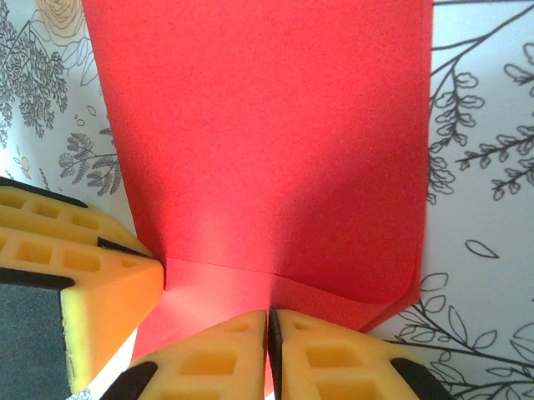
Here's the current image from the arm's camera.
### Are my finger tips less than 2.3 centimeters off from the red paper located at (269, 120)?
No

